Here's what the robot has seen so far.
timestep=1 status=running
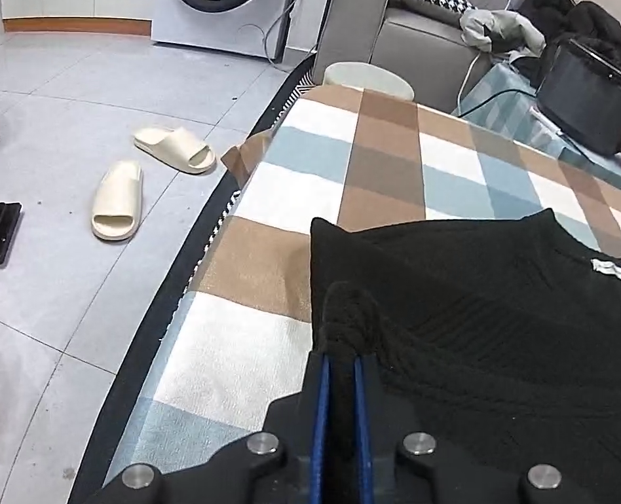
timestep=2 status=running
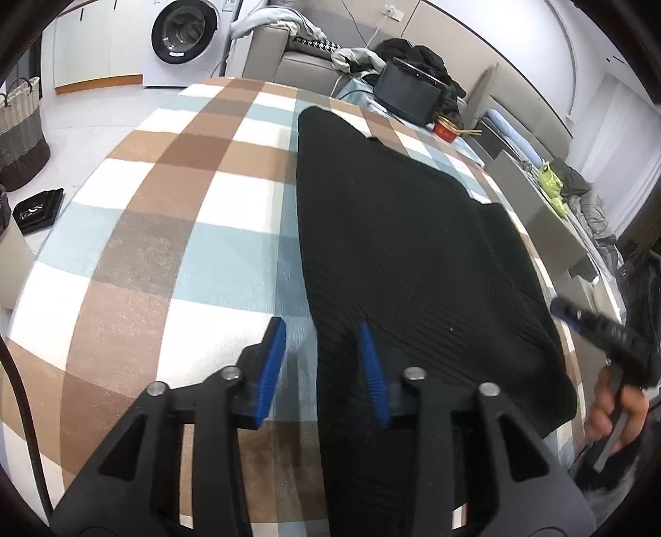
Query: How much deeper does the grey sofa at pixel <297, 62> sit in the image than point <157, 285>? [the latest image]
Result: 106.2 cm
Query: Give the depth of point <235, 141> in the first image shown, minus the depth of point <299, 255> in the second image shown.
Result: 111.0 cm
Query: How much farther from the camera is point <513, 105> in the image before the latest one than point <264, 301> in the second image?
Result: 85.6 cm
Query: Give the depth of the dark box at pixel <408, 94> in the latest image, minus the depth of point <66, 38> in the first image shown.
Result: -95.4 cm
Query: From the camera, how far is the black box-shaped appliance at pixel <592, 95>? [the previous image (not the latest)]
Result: 77.9 cm
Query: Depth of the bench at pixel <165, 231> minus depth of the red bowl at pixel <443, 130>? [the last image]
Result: -78.7 cm
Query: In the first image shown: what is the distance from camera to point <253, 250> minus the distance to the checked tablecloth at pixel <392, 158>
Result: -11.3 cm
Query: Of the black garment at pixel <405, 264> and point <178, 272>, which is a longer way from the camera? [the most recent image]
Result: the black garment at pixel <405, 264>
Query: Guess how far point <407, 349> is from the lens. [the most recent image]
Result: 16.5 cm
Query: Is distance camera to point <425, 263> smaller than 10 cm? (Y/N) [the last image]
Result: N
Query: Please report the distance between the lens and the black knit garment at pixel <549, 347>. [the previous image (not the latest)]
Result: 21.9 cm
